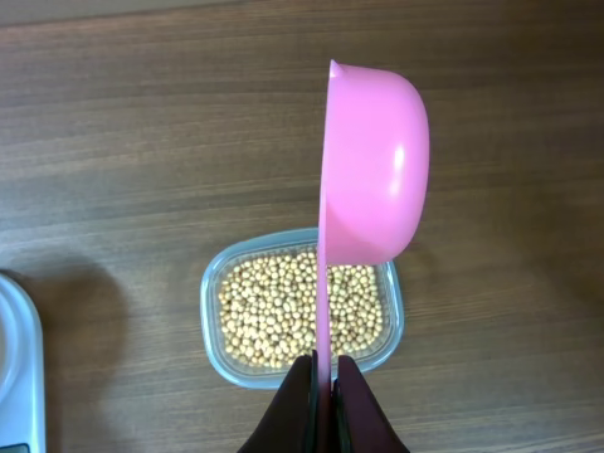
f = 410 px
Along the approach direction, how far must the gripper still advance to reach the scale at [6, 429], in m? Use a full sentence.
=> The remaining forward travel before the fingers are even with the scale at [6, 429] is 0.167 meters.
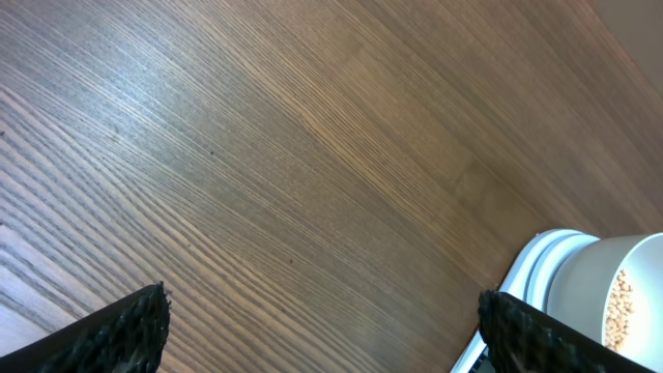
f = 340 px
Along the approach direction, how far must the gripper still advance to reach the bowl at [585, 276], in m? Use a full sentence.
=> The remaining forward travel before the fingers are even with the bowl at [585, 276] is 0.156 meters.
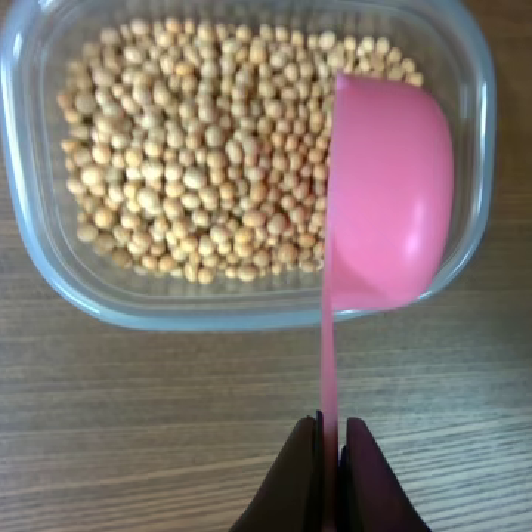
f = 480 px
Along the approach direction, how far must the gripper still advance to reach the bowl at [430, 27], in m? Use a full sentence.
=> The remaining forward travel before the fingers are even with the bowl at [430, 27] is 0.120 meters.
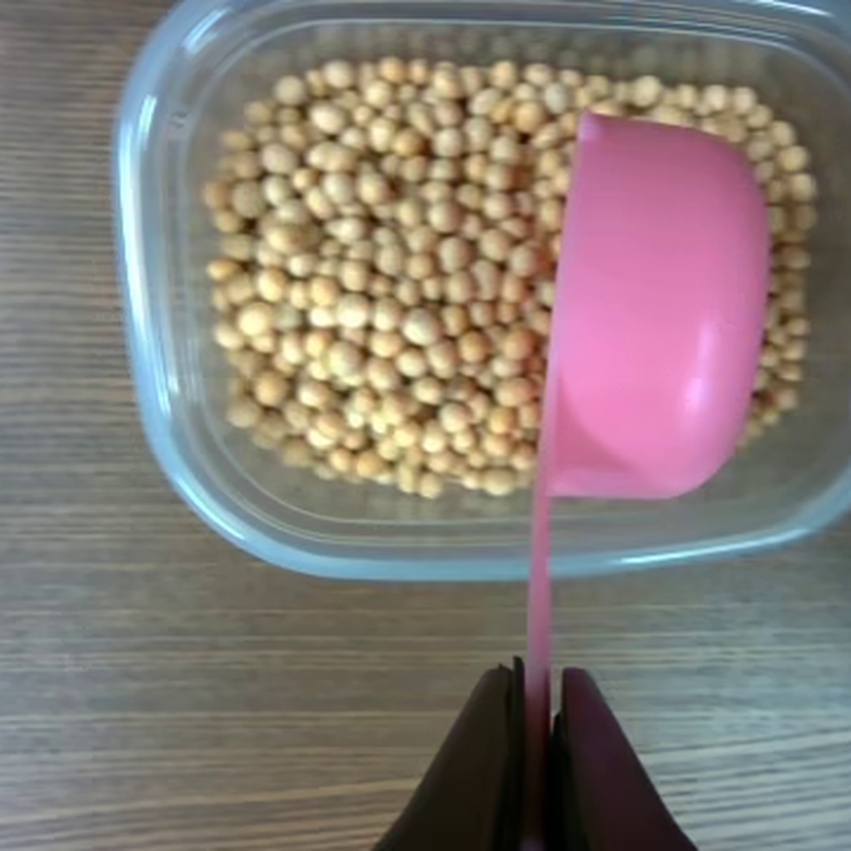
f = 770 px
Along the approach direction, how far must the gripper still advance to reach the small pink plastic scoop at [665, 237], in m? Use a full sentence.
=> The remaining forward travel before the fingers are even with the small pink plastic scoop at [665, 237] is 0.045 meters.
